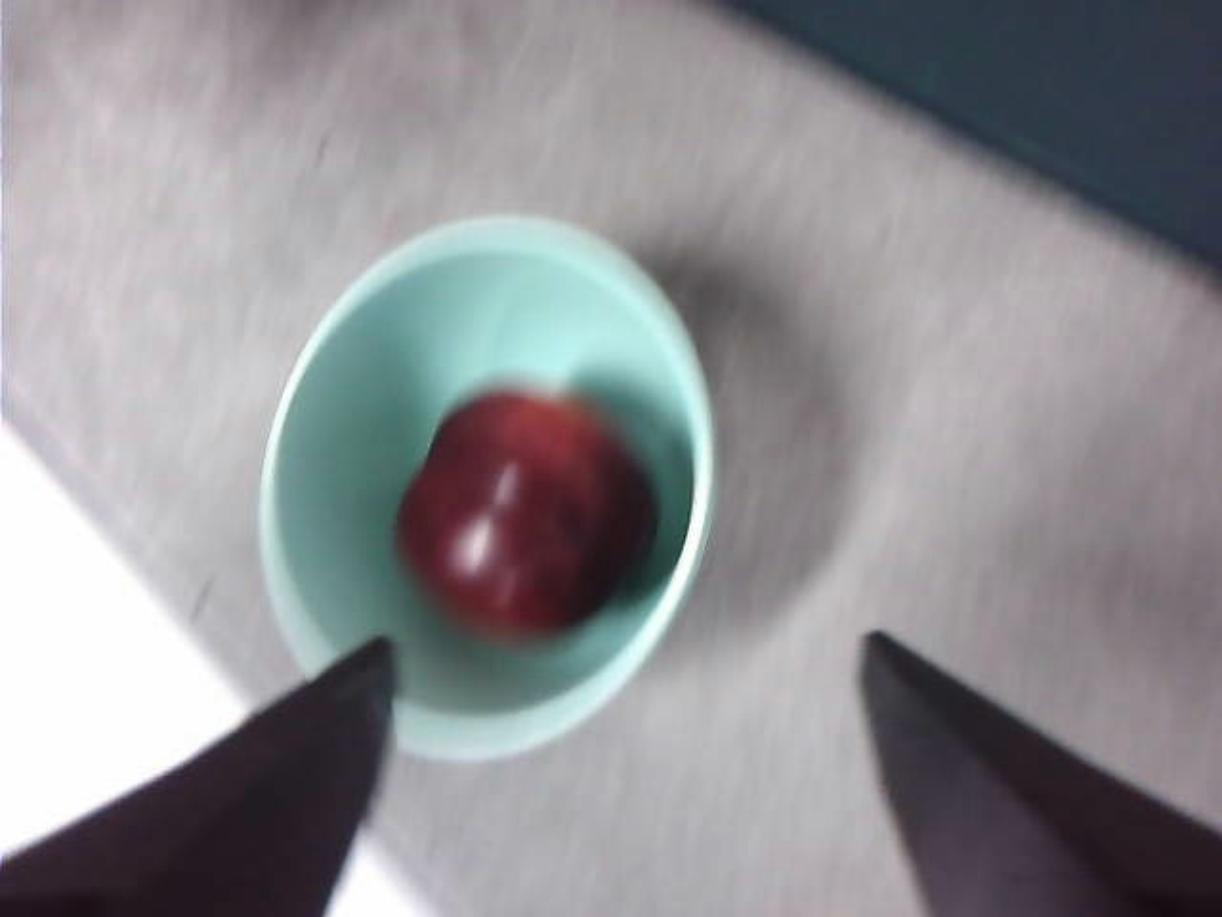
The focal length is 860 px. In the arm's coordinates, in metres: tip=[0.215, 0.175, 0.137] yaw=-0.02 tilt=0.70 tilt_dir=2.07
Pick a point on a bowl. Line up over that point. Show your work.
Bowl: pixel (308, 440)
Spot straight below the gripper: (794, 660)
Error right in the picture: about -0.112 m
Error up in the picture: about 0.054 m
Picture right, in the arm's axes = (cos(yaw), sin(yaw)) = (cos(-0.02), sin(-0.02)) = (1.000, -0.020)
Picture up, in the arm's axes = (-sin(yaw), cos(yaw)) = (0.020, 1.000)
Move = error right * picture right + error up * picture up = -0.112 * (1.000, -0.020) + 0.054 * (0.020, 1.000) = (-0.111, 0.056) m
New position = tip + move = (0.215, 0.175) + (-0.111, 0.056) = (0.104, 0.231) m
Distance to move = sqrt((-0.111)^2 + 0.056^2) = 0.124 m
Lined up before moving (within 0.02 m)? 0.124 >= 0.02, so no
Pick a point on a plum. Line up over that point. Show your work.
Plum: pixel (526, 512)
Spot straight below the gripper: (794, 660)
Error right in the picture: about -0.049 m
Error up in the picture: about 0.032 m
Picture right, in the arm's axes = (cos(yaw), sin(yaw)) = (cos(-0.02), sin(-0.02)) = (1.000, -0.020)
Picture up, in the arm's axes = (-sin(yaw), cos(yaw)) = (0.020, 1.000)
Move = error right * picture right + error up * picture up = -0.049 * (1.000, -0.020) + 0.032 * (0.020, 1.000) = (-0.048, 0.033) m
New position = tip + move = (0.215, 0.175) + (-0.048, 0.033) = (0.167, 0.208) m
Distance to move = sqrt((-0.048)^2 + 0.033^2) = 0.058 m
Lined up before moving (within 0.02 m)? 0.058 >= 0.02, so no
